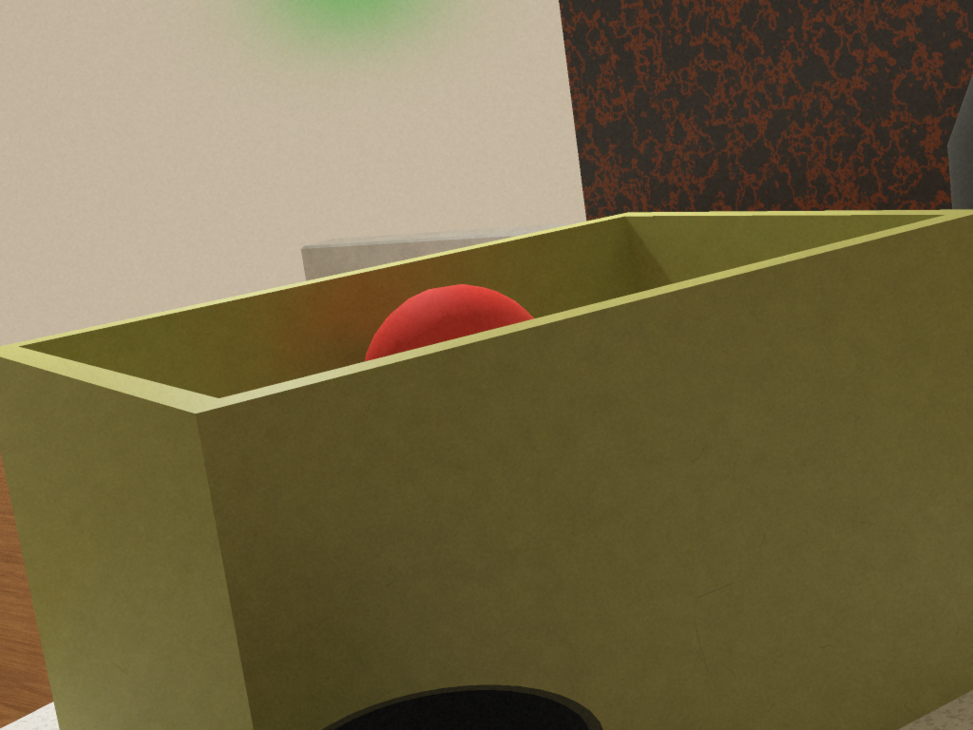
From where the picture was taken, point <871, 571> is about 48cm away.
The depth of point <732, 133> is 530cm.
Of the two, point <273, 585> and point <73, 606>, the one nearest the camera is point <273, 585>.
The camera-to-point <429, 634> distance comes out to 38cm.
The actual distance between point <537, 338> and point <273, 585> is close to 10cm.
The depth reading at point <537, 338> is 39cm.
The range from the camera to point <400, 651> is 38cm.
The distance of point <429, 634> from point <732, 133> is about 509cm.
